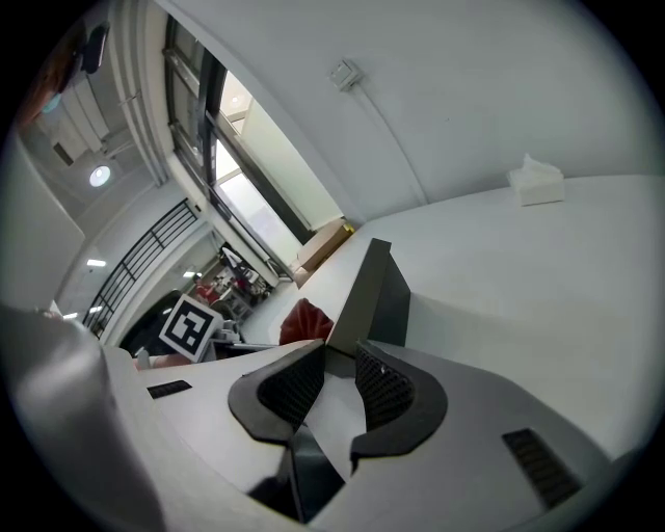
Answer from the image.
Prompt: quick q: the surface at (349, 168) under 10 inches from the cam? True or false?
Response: false

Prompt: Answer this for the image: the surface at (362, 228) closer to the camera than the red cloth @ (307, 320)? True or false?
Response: false

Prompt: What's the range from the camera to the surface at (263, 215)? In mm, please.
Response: Its depth is about 2755 millimetres.

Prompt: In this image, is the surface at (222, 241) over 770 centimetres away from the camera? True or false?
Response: false

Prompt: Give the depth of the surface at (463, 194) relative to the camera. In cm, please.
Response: It's 38.2 centimetres away.

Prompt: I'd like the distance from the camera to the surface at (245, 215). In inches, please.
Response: I'd say 102.2 inches.

